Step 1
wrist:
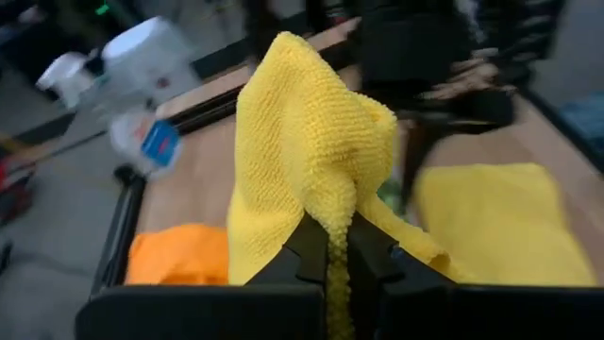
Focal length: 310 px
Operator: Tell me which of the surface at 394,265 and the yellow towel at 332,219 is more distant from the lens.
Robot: the yellow towel at 332,219
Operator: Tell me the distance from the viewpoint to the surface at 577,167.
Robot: approx. 38.3 centimeters
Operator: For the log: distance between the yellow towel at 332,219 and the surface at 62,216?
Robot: approx. 308.5 centimeters
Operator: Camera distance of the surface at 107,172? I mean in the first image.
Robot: approx. 260.2 centimeters
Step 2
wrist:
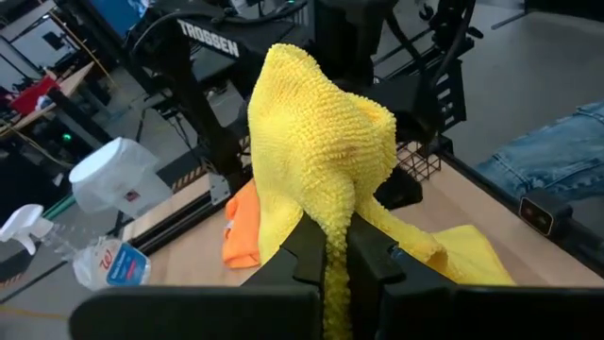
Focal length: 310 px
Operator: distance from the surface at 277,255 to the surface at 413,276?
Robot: approx. 3.0 centimeters
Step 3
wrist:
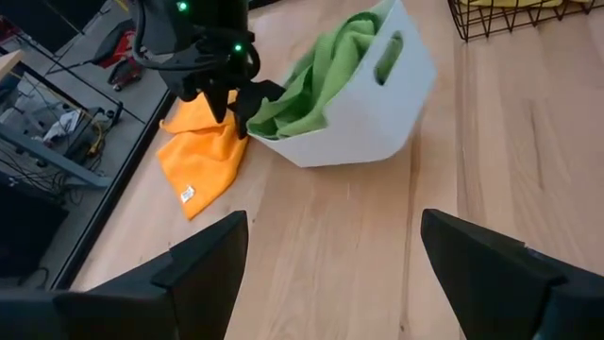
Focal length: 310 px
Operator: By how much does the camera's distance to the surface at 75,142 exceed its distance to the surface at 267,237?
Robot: approx. 225.7 centimeters
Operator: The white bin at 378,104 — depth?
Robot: approx. 26.4 centimeters
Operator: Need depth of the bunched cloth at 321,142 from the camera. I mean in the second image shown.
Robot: approx. 9.2 centimeters
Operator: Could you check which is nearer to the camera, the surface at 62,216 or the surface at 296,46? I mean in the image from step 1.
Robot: the surface at 296,46
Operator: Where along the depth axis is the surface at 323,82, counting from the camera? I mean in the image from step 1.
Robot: approx. 9.7 centimeters
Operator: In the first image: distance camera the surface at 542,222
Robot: approx. 33.8 centimeters
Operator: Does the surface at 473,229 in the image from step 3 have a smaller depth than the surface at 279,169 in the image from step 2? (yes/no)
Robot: yes
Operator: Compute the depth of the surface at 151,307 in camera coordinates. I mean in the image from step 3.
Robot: approx. 5.4 centimeters
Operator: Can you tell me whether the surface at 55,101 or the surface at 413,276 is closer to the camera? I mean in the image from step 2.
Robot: the surface at 413,276
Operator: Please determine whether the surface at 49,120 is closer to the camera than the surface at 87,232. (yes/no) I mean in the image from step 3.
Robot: no
